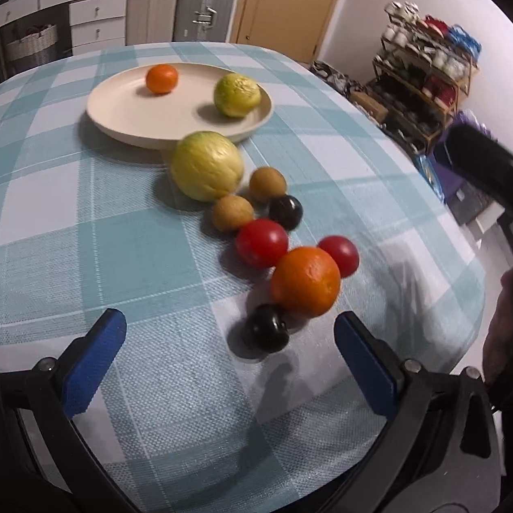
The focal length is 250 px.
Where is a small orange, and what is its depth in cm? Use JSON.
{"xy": [305, 282], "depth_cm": 13.6}
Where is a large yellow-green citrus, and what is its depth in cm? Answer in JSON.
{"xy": [206, 165], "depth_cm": 17.0}
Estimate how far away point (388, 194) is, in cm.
27.2
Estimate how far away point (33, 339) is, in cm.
12.0
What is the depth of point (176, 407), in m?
0.121
